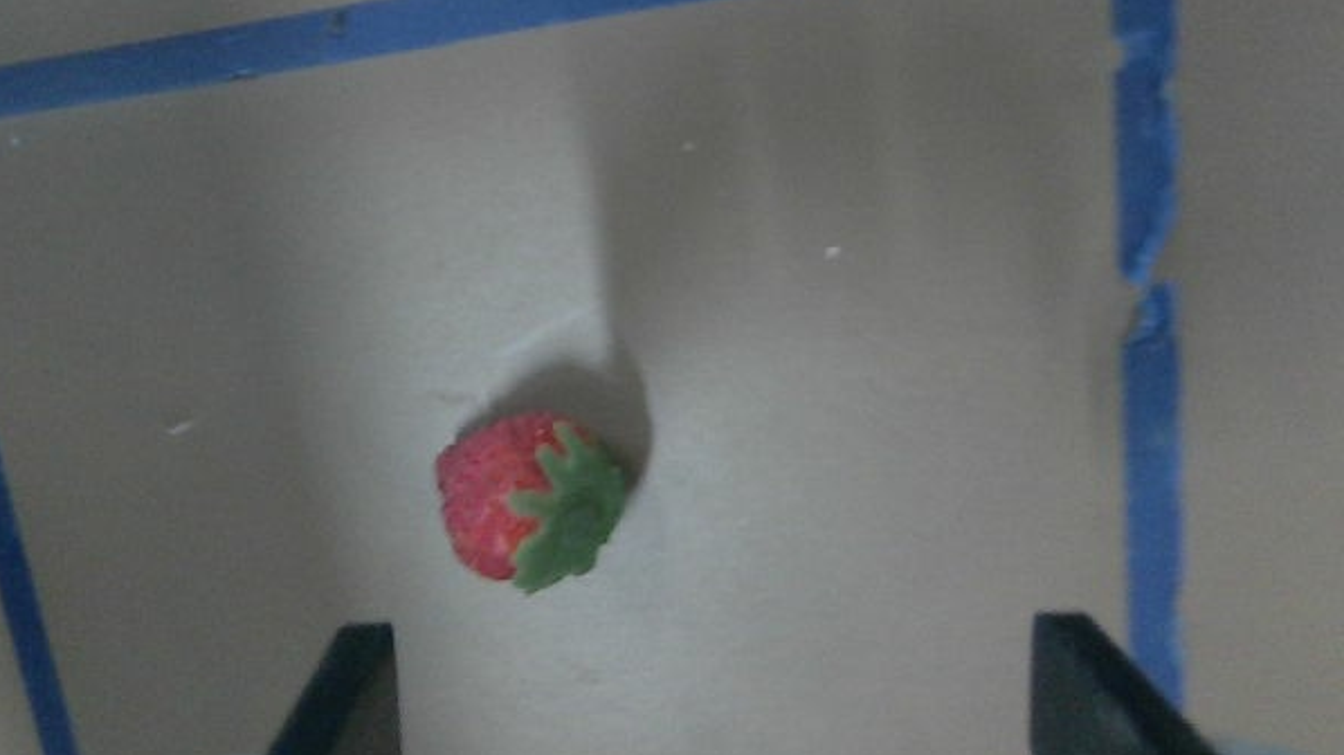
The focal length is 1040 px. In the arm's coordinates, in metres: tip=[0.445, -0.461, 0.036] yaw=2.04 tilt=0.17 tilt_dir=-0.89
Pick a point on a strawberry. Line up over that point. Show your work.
Strawberry: at (531, 490)
Going straight down, the gripper lands at: (729, 538)
Offset right in the picture ≈ -0.031 m
Offset up in the picture ≈ 0.018 m
Picture right, in the arm's axes = (cos(yaw), sin(yaw)) = (cos(2.04), sin(2.04)) = (-0.452, 0.892)
Picture up, in the arm's axes = (-sin(yaw), cos(yaw)) = (-0.892, -0.452)
Move = offset right * picture right + offset up * picture up = -0.031 * (-0.452, 0.892) + 0.018 * (-0.892, -0.452) = (-0.002, -0.036) m
Goal = tip + move = (0.445, -0.461) + (-0.002, -0.036) = (0.443, -0.497) m
Distance to move = sqrt((-0.002)^2 + (-0.036)^2) = 0.036 m
Already lined up (within 0.02 m)? 0.036 >= 0.02, so no
